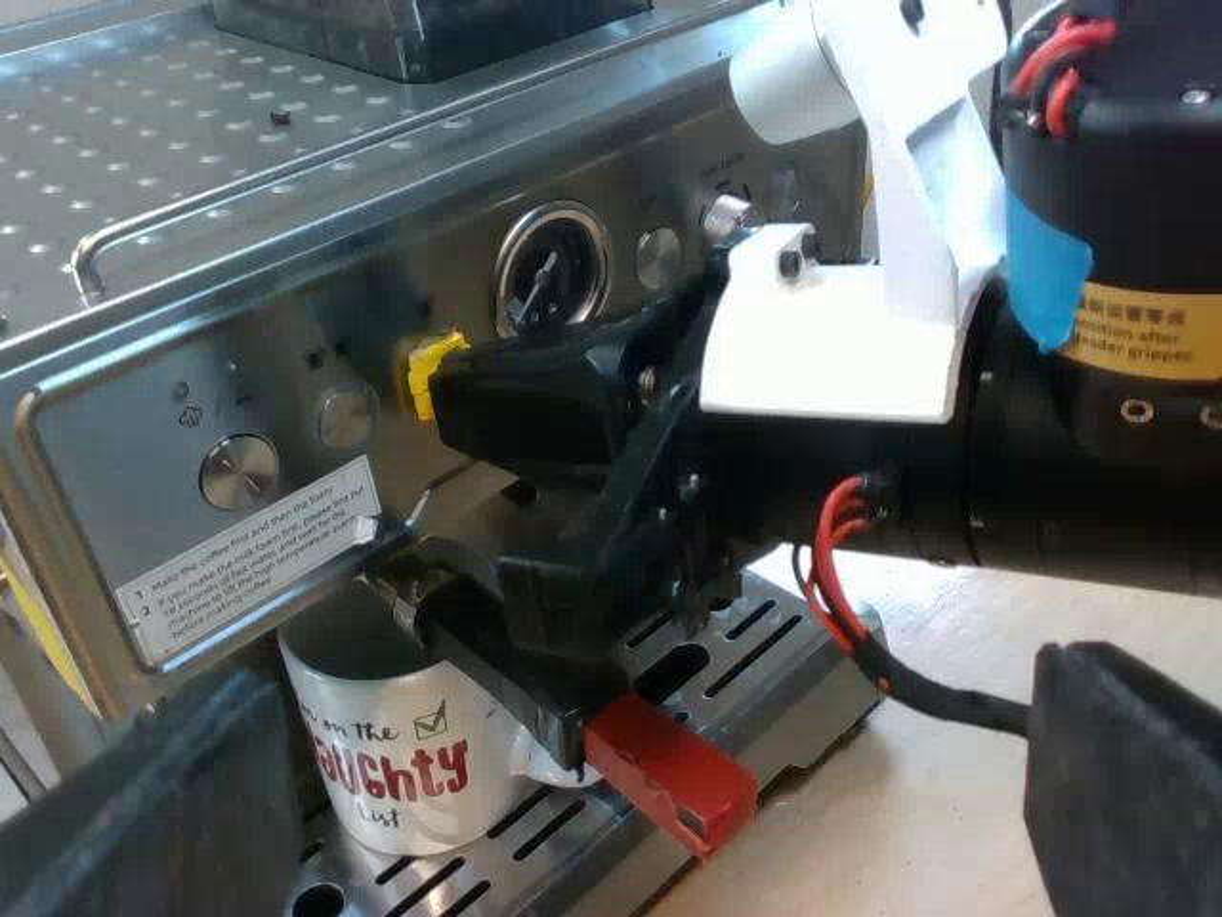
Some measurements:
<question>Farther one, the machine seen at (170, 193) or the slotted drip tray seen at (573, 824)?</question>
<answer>the slotted drip tray</answer>
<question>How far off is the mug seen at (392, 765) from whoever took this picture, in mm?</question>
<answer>415 mm</answer>
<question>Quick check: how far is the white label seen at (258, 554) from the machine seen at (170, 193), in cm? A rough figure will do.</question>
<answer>9 cm</answer>
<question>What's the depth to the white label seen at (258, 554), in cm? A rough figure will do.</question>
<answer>29 cm</answer>
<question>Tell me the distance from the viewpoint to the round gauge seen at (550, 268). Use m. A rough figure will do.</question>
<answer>0.33 m</answer>
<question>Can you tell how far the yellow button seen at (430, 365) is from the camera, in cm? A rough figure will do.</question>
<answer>30 cm</answer>
